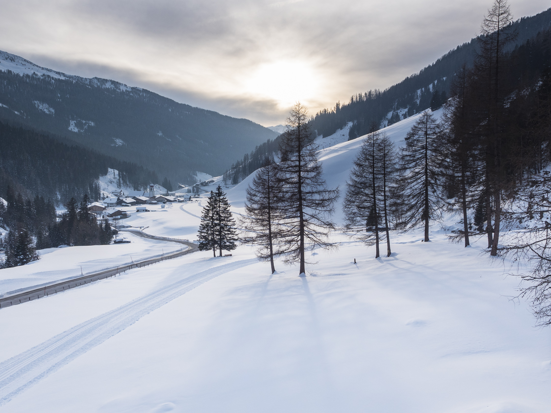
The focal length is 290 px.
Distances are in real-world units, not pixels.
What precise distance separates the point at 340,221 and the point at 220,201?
34.9 metres

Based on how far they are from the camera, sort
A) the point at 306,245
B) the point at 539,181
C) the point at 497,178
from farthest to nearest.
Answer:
the point at 306,245, the point at 497,178, the point at 539,181

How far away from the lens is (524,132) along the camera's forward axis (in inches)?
330

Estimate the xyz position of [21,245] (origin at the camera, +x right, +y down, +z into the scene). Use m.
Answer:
(-44.62, 6.82, 49.97)

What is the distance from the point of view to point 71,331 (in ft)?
48.3

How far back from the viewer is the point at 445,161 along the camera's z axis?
22243 millimetres

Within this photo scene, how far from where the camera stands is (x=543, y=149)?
6634mm

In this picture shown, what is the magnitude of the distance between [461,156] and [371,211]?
6784 millimetres

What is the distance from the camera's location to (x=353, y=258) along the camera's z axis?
1051 inches

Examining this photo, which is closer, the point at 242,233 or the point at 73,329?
the point at 73,329

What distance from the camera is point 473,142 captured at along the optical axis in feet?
58.7

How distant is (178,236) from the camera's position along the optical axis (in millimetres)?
78053

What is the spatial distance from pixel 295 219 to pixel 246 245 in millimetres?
23537

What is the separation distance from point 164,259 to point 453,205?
4081 cm

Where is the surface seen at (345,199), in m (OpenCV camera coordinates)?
(5.56, -0.53, 23.04)

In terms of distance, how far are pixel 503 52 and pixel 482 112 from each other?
3541mm

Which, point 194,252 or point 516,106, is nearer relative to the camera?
point 516,106

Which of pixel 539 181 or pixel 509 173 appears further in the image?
pixel 509 173

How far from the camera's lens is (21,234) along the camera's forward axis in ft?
166

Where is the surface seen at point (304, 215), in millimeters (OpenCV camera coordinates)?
(2403, 773, 24054)

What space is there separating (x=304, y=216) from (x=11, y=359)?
2479 centimetres

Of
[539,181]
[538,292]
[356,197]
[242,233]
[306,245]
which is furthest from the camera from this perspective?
[242,233]

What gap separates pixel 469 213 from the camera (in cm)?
3620
